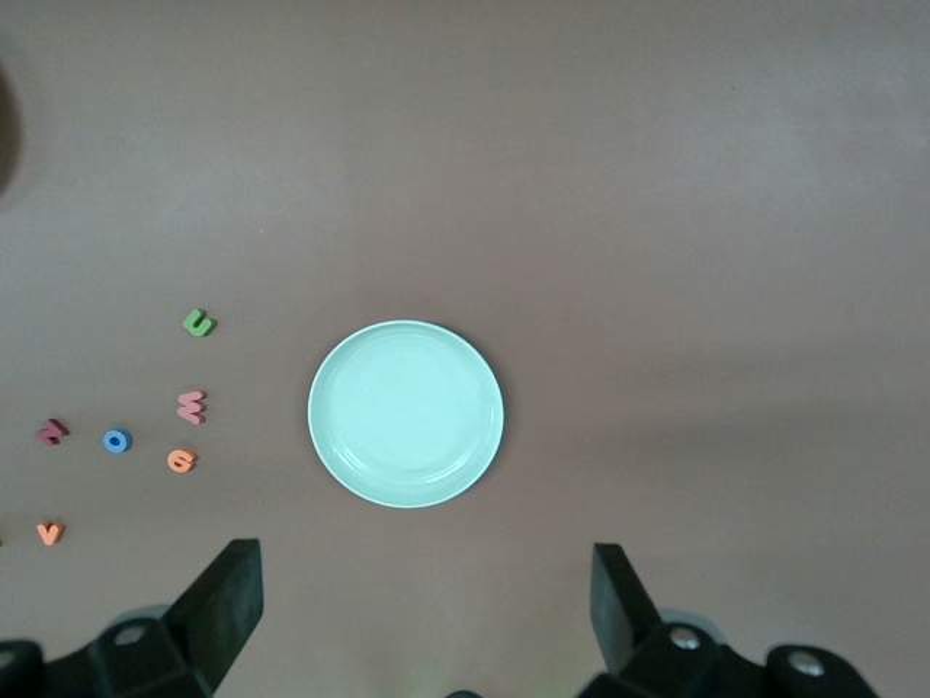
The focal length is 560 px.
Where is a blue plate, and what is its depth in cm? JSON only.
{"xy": [404, 406], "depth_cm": 59.1}
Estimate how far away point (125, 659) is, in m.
0.099
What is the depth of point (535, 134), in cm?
54.4
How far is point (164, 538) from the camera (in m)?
0.629
